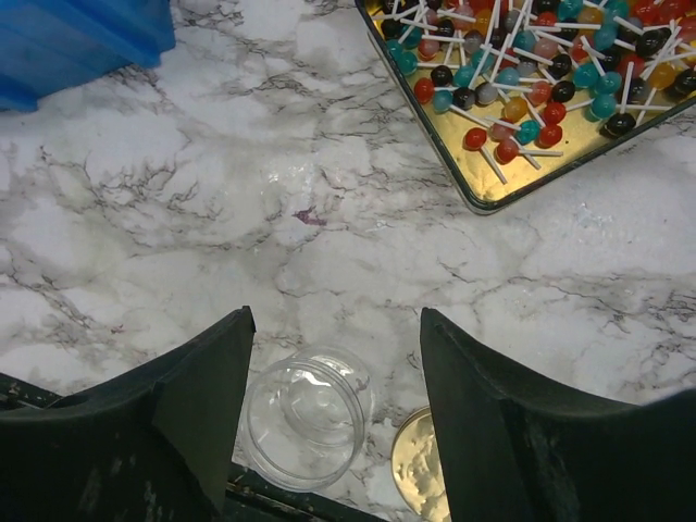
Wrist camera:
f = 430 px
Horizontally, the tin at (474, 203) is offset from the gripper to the right.
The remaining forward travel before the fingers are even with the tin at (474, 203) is 10.7 centimetres.
